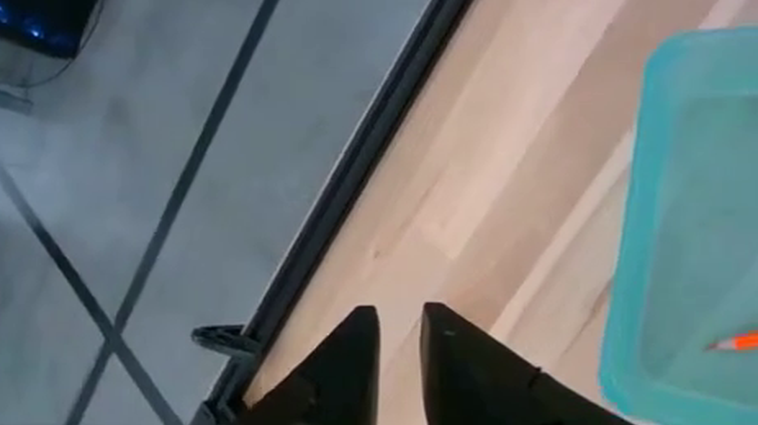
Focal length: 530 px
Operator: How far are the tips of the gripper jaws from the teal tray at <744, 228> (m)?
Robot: Roughly 0.275 metres
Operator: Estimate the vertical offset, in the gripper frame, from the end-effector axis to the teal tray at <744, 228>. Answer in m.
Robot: Down by 0.035 metres
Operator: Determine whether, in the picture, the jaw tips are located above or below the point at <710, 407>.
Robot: Above
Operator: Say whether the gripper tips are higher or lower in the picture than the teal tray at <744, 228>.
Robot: Lower
